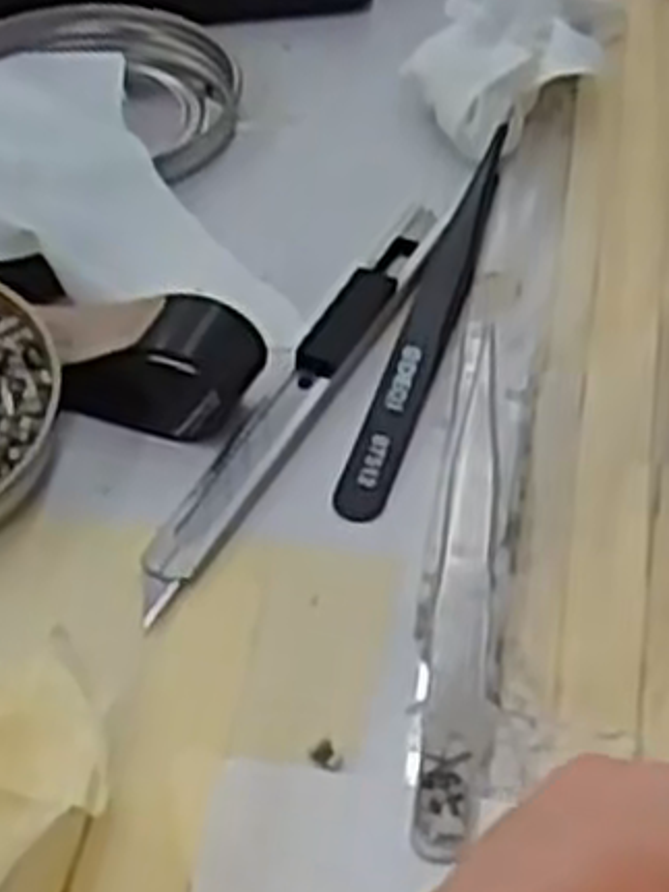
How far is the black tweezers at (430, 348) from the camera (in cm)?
35.5
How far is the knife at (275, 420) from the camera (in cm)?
33.7
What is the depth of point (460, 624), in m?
0.298
